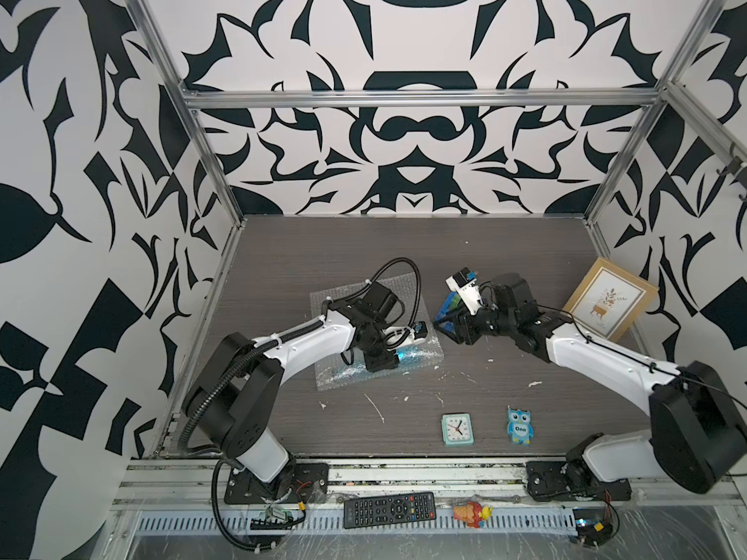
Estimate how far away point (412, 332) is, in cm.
77.0
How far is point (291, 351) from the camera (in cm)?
50.7
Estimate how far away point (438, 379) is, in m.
0.895
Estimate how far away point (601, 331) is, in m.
0.942
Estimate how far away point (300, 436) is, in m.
0.817
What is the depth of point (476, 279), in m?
0.764
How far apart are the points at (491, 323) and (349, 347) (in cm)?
28.2
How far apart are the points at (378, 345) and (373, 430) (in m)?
0.210
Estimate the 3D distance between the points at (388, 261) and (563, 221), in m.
0.758
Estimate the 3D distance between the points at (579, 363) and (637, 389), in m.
0.096
